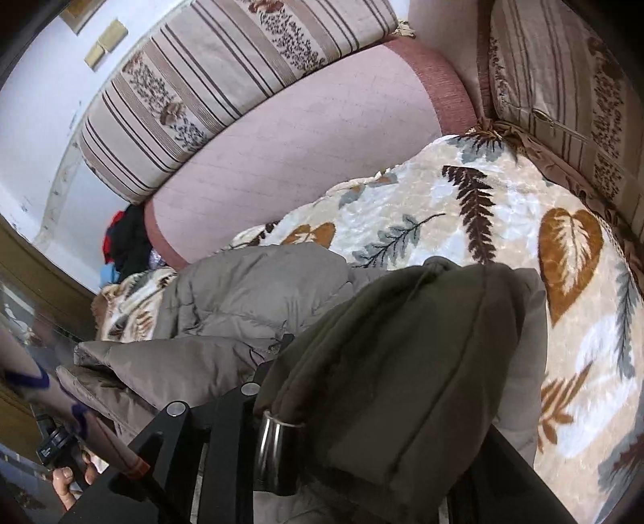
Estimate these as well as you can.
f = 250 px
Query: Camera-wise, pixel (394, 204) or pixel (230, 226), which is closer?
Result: pixel (394, 204)
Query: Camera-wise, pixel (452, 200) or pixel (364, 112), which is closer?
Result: pixel (452, 200)
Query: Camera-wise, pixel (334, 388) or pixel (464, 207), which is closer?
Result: pixel (334, 388)
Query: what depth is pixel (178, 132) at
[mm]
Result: 381
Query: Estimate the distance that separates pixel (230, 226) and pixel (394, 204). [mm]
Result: 329
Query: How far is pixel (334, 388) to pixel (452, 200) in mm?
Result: 310
